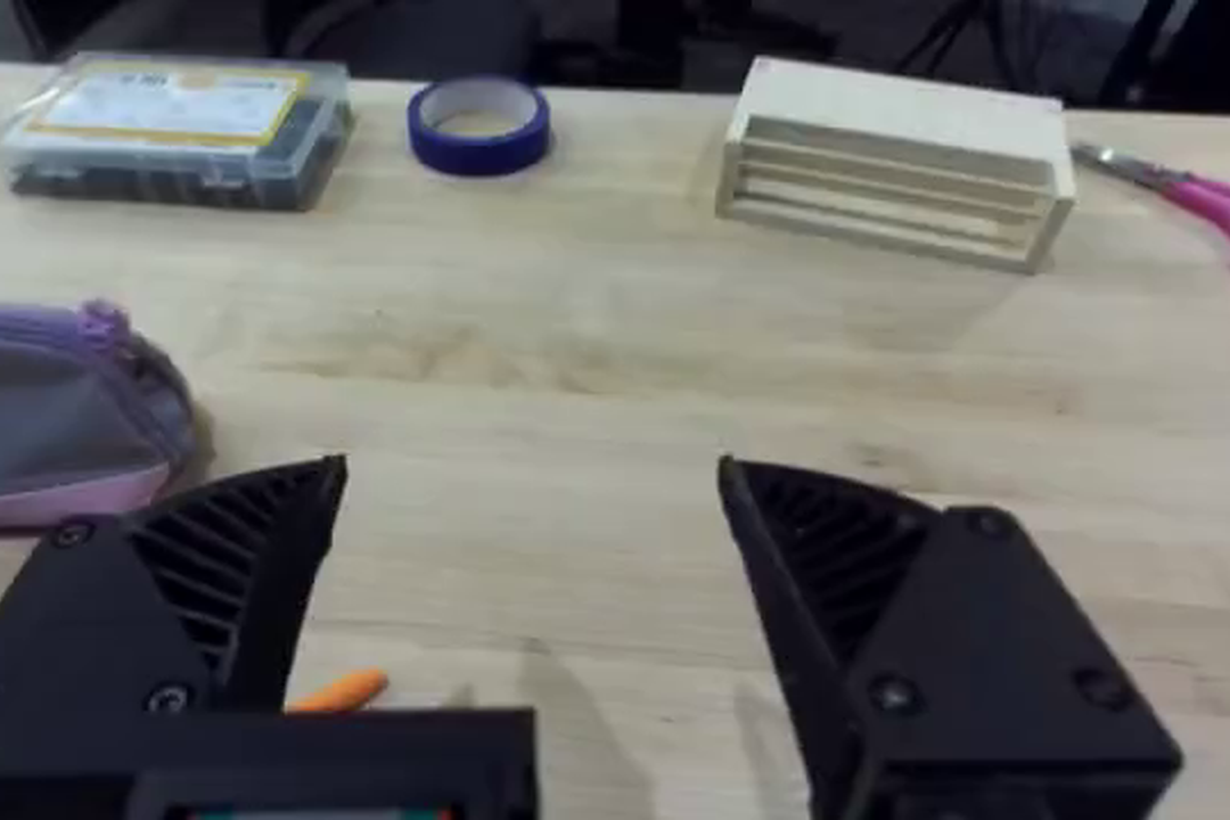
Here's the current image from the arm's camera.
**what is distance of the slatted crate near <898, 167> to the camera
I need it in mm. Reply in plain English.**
From the lens, the slatted crate near <898, 167> is about 483 mm away.

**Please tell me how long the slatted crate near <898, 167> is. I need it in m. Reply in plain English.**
The length of the slatted crate near <898, 167> is about 0.185 m.

